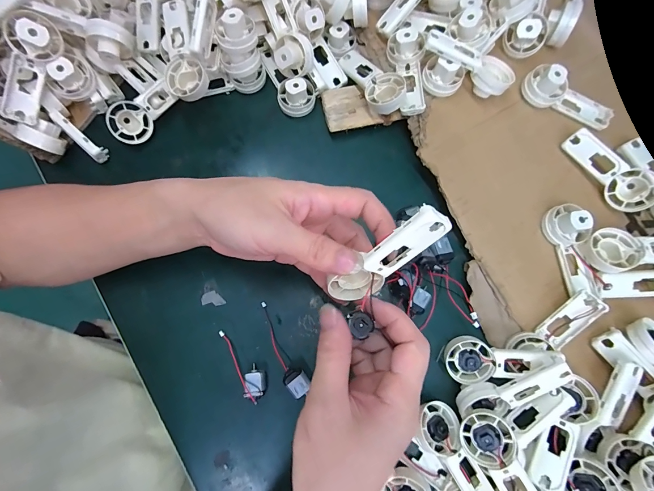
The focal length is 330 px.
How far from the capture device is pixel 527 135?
33.3 centimetres

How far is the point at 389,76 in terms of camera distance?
32.8 cm

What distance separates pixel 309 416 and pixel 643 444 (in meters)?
0.27

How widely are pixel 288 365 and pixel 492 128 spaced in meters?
0.31

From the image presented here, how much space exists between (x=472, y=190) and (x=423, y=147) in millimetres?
64

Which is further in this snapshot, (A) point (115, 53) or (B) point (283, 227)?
(A) point (115, 53)

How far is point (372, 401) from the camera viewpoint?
190 mm

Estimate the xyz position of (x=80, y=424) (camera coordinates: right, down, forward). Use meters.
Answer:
(-0.193, 0.140, 0.254)

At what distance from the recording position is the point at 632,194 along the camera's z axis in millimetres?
318

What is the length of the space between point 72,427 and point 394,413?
0.24m

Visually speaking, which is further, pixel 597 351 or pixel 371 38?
pixel 371 38

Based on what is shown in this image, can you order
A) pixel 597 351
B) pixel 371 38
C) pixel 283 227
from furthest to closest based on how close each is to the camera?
pixel 371 38 → pixel 597 351 → pixel 283 227

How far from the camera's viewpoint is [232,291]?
12.54 inches

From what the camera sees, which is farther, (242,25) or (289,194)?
(242,25)

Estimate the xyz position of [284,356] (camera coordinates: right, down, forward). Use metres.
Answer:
(-0.040, 0.105, 0.306)

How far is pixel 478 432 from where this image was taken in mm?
263

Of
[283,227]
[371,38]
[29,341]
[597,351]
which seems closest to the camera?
[283,227]

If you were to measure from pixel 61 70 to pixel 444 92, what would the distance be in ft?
1.19

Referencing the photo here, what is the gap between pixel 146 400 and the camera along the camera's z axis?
31.5 cm

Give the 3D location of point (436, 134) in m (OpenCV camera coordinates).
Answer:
(0.111, -0.112, 0.328)

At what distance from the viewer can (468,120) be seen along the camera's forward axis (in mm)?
334

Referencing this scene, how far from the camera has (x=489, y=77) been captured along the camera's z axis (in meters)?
0.31

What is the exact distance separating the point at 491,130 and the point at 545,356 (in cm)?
22.0
